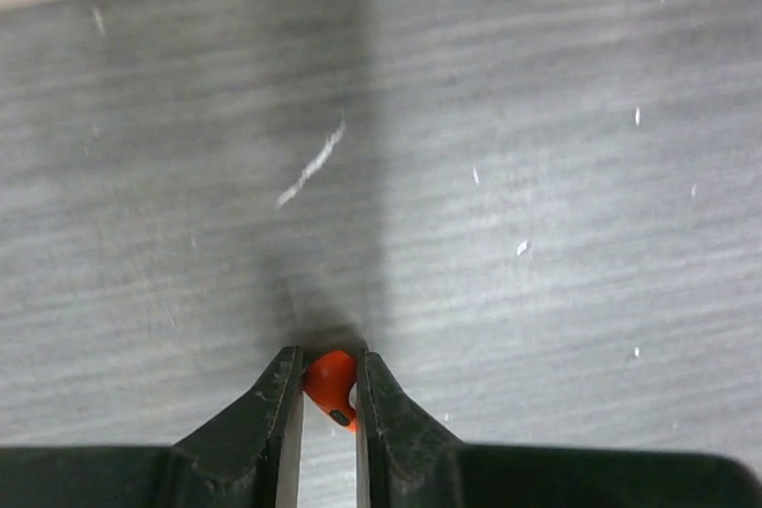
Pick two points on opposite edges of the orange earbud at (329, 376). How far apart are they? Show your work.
True size ≈ 1.8 cm
Edges: (329, 352), (330, 417)
Apparent size = √((330 − 329)² + (417 − 352)²) = 65 px
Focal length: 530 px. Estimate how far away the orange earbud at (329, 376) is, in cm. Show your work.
Depth = focal length × true size / apparent size = 530 × 1.8 / 65 = 14.7 cm
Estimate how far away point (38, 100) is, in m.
0.12
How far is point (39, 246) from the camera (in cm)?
13.1
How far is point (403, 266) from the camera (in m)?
0.14
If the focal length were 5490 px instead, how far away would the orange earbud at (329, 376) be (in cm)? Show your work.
Depth = focal length × true size / apparent size = 5490 × 1.8 / 65 = 152.0 cm
